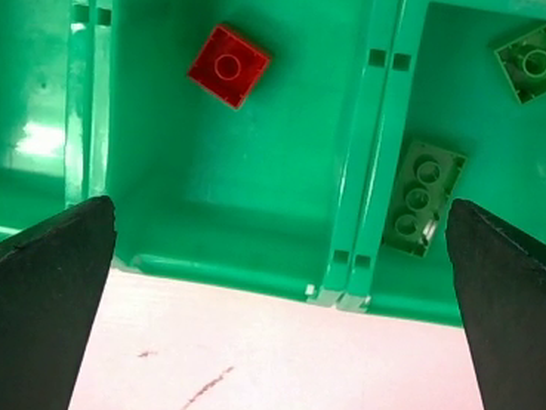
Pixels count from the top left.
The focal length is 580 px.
The horizontal offset in the image from the tool tip to the red lego seen at (x=228, y=65) is 32 millimetres to the left.
The lateral offset of the green tray seen at (x=95, y=39) from the gripper fingertips is 79 millimetres to the left.
Only counting the approach direction, the red lego seen at (x=228, y=65) is forward of the fingertip plane by 136 millimetres.
